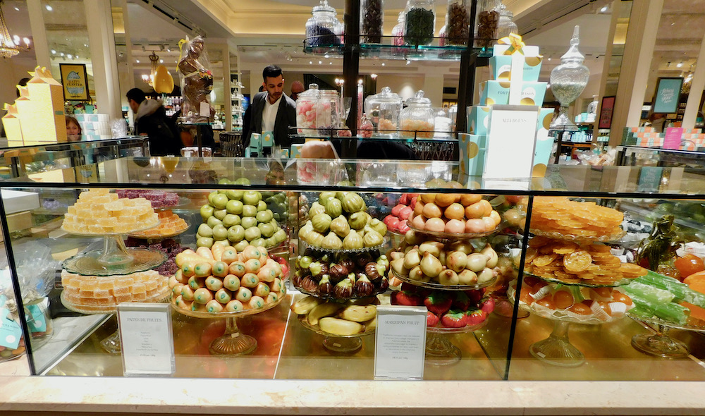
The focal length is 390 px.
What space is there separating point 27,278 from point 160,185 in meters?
0.74

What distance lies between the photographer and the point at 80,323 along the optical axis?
1.54 meters

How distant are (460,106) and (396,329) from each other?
188 centimetres

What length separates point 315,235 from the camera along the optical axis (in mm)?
1471

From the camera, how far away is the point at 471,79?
2.60 metres

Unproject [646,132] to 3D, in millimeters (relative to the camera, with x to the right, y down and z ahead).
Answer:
(2911, -744, 3889)

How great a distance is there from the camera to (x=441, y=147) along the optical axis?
2797 mm

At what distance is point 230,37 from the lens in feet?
30.0

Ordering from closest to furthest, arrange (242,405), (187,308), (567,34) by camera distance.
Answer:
(242,405) → (187,308) → (567,34)

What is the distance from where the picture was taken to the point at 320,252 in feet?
4.95

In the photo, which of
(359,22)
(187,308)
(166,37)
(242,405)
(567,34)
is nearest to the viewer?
(242,405)

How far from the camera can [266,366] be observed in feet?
4.37

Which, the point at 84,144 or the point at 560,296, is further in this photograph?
the point at 84,144

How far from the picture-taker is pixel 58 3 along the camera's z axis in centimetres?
487

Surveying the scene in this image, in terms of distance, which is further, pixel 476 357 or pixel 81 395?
pixel 476 357

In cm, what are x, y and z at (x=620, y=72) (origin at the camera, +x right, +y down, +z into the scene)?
(336, -171, 493)

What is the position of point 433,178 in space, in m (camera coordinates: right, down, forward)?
(0.29, -0.11, 1.42)

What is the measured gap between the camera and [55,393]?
3.79 feet

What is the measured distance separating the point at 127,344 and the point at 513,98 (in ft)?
4.94

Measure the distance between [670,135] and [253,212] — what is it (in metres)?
3.88

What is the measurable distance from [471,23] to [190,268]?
7.04 feet

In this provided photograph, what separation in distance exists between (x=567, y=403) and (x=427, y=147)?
78.0 inches

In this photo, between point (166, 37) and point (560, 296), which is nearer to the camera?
point (560, 296)
